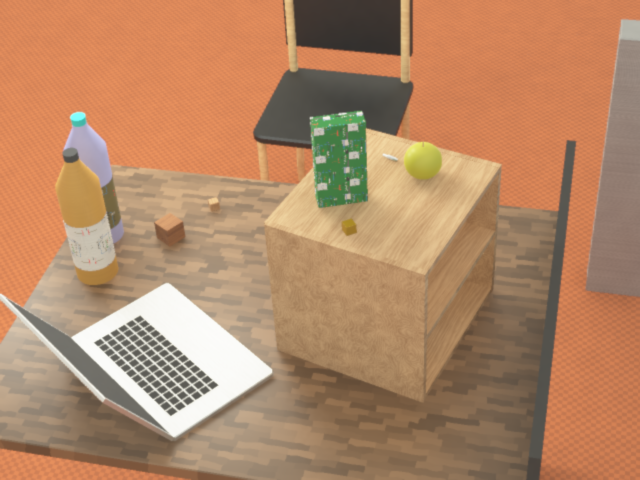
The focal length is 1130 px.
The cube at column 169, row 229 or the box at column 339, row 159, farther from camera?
The cube.
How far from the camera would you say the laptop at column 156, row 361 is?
7.2 feet.
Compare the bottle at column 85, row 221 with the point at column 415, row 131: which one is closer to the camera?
The bottle at column 85, row 221.
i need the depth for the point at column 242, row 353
7.2 feet.
